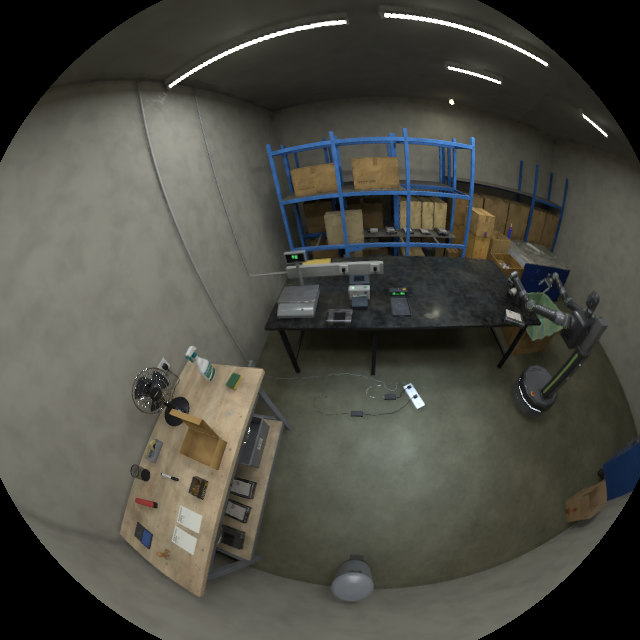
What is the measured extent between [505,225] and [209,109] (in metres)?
4.659

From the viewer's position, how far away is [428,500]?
3.586 ft

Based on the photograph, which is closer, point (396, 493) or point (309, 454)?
point (396, 493)

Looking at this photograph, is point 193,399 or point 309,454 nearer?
point 193,399

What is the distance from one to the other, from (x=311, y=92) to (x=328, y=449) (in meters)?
4.231

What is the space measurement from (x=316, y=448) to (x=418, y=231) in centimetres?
293.3

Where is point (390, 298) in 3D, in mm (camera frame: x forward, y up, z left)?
(1674, 174, -571)

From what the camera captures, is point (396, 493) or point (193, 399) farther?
point (396, 493)

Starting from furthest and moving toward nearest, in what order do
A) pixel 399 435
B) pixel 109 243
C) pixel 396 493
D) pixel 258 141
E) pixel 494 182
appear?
pixel 494 182, pixel 258 141, pixel 399 435, pixel 396 493, pixel 109 243

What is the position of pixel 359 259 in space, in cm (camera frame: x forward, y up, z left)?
(226.8, 66.3, -43.3)

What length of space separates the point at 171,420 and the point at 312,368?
152.4cm

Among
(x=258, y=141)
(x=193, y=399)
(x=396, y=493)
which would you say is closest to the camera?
(x=193, y=399)

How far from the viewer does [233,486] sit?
3.807ft

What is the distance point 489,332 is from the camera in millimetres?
2138

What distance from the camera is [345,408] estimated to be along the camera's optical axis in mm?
1864

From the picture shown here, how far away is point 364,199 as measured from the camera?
9.780 feet

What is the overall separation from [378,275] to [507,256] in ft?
8.221

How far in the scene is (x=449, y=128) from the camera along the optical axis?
6.881 feet

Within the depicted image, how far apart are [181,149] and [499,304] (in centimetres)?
292.3

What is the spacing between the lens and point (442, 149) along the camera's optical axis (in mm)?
2366

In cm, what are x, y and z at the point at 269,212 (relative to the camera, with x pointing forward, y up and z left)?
(271.2, 151.2, 71.0)

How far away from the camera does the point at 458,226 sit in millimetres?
2663

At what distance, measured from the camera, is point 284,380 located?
2.199 m
